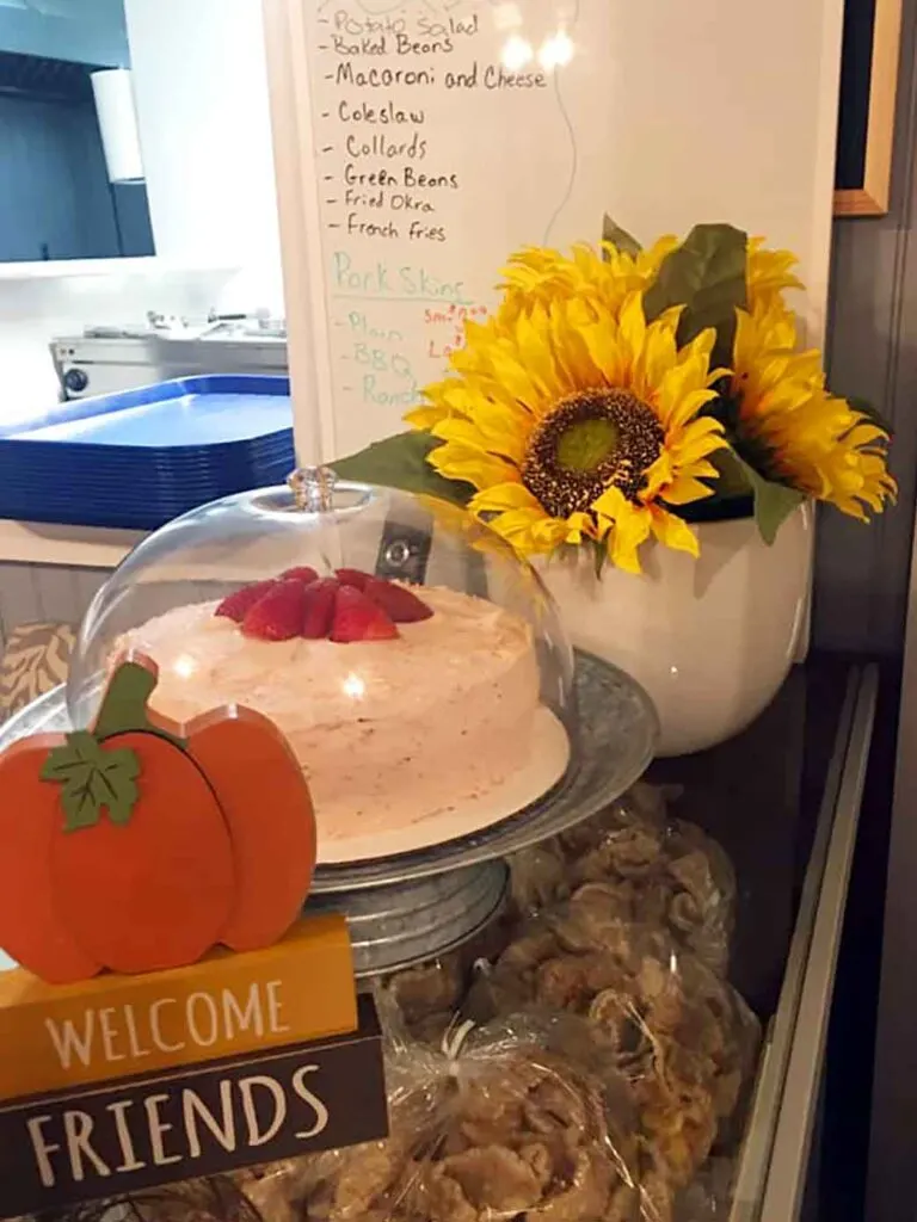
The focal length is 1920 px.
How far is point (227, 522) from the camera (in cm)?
122.3
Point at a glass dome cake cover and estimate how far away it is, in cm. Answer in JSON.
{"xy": [354, 655], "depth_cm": 106.9}
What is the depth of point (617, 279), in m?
1.231
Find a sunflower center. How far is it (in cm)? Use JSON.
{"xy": [591, 450], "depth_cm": 121.0}
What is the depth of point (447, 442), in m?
1.277
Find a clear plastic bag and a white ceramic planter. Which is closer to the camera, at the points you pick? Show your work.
Clear plastic bag: pixel (638, 1019), depth ~ 103.9 cm
White ceramic planter: pixel (696, 622), depth ~ 128.5 cm
Compare the depths: 103.9 < 128.5
Answer: clear plastic bag
